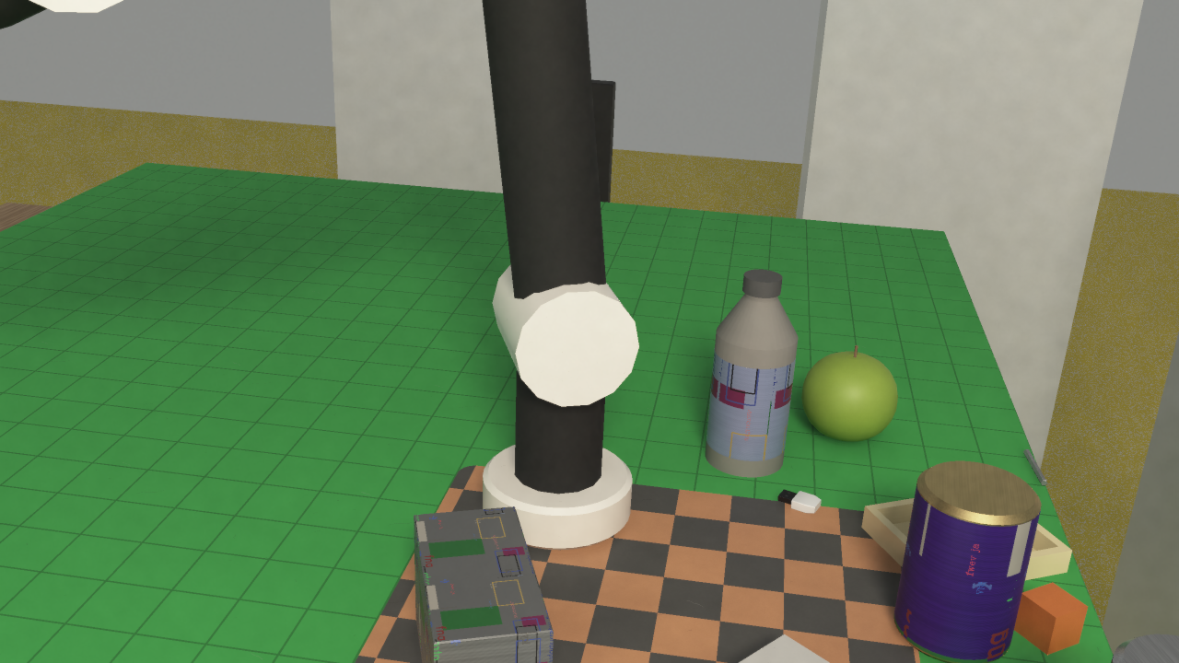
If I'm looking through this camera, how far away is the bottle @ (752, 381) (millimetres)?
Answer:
901 millimeters
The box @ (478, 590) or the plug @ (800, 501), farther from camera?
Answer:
the plug
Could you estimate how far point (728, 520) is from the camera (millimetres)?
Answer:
872 millimeters
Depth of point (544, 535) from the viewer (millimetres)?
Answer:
817 millimeters
